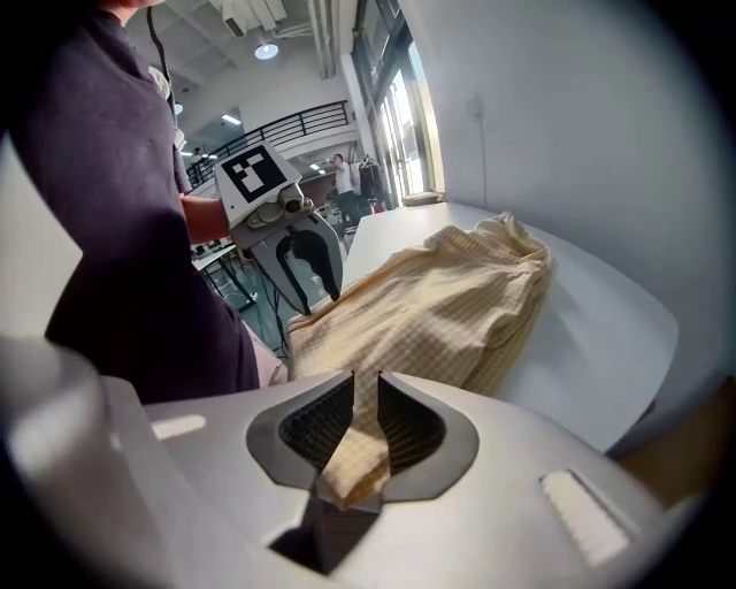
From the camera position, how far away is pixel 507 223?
0.290 metres

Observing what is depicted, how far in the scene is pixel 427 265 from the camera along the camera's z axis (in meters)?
0.259

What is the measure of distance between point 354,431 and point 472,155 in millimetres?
1105

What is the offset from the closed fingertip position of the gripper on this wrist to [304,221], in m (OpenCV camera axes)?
(-0.072, -0.137, 0.096)

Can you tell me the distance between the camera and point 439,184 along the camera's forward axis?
163.5 centimetres

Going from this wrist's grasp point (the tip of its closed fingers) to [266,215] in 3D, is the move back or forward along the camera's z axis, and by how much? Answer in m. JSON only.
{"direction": "forward", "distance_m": 0.061}

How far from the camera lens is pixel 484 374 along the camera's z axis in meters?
0.131

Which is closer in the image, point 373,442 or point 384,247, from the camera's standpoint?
point 373,442

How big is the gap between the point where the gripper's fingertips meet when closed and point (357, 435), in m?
0.064

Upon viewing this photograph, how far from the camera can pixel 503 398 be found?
10.7 cm

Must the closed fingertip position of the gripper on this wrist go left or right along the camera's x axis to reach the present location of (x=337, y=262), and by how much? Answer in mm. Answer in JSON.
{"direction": "left", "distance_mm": 31}

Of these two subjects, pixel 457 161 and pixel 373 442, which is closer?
pixel 373 442

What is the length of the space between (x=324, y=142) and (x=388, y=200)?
2.765 metres

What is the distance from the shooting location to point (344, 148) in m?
4.187

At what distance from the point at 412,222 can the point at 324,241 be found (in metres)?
0.569

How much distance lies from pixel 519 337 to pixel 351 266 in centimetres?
35.7

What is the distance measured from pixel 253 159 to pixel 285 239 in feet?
0.318

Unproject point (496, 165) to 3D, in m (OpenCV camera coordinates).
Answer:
(0.560, -0.539, 0.557)

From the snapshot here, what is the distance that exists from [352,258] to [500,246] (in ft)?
1.145

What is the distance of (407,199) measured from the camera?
3.725 feet

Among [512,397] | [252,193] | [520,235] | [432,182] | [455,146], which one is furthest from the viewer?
[432,182]

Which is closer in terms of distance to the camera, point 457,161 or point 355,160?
point 457,161

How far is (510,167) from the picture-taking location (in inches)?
19.51

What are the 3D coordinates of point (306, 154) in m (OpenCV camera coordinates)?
(-1.769, -3.890, 4.158)

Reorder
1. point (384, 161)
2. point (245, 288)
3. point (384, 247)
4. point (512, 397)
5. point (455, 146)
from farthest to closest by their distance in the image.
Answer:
point (384, 161) → point (245, 288) → point (455, 146) → point (384, 247) → point (512, 397)

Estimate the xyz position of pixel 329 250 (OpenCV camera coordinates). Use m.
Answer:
(-0.048, -0.049, 0.214)

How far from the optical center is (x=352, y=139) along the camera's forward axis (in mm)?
3946
